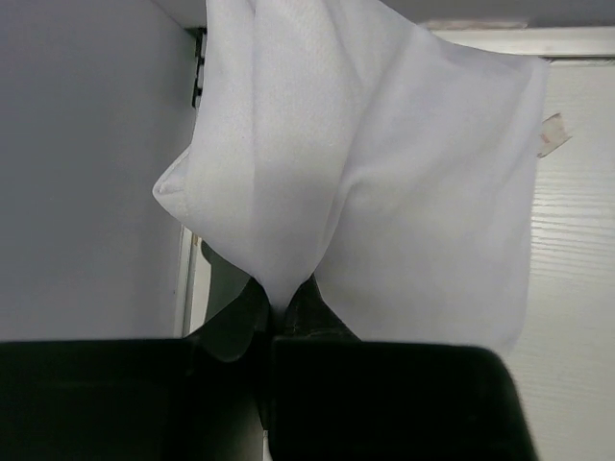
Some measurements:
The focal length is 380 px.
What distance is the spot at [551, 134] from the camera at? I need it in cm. It's roughly 27.0cm from the lens.
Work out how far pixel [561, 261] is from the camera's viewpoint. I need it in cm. Pixel [561, 261] sits about 26.7cm away.
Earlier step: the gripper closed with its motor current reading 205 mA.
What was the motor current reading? 205 mA
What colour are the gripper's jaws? The gripper's jaws are black.
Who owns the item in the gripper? The photo can't show who owns it.
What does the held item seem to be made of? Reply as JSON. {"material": "fabric"}
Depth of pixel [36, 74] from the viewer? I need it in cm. The depth is 22.7cm.
